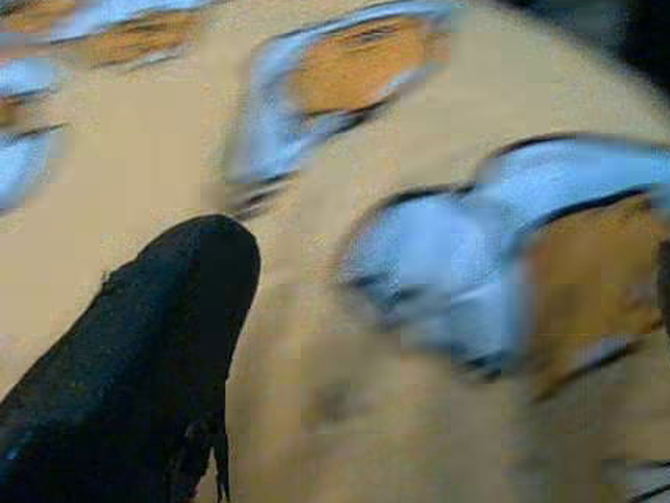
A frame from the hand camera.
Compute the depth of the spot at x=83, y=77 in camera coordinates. Roughly 50.9 cm from the viewpoint.
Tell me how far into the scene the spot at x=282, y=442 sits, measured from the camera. I'd say 32.2 cm.
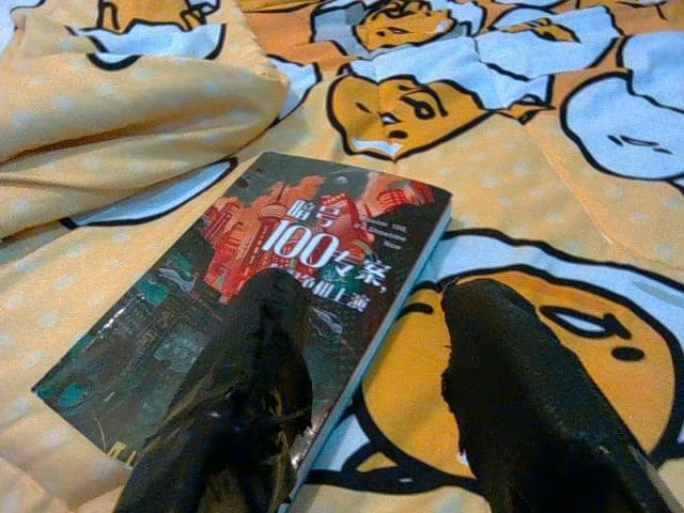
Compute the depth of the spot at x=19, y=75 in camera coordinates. Roughly 28.7 cm from the viewpoint.
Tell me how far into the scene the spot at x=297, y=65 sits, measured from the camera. I'd say 41.8 cm.
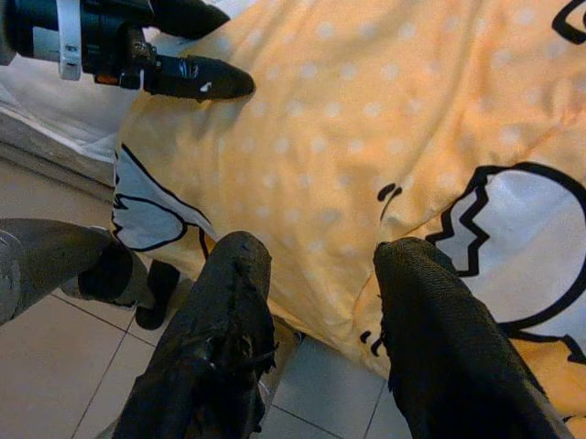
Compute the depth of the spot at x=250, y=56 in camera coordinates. Roughly 27.2 cm from the viewpoint.
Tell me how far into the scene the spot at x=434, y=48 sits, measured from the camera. I'd say 23.9 cm.
